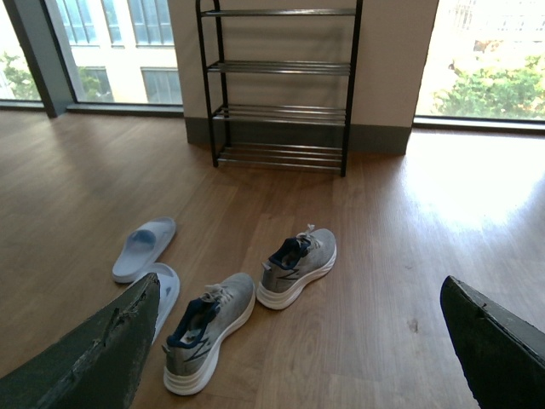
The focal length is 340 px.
Along the camera's viewing axis, the point at [14, 204] is 112.8 centimeters out.
Along the camera's viewing axis, the point at [513, 333] is 7.3 centimeters out.
Along the camera's viewing axis, the point at [264, 221] is 100.8 centimeters out.
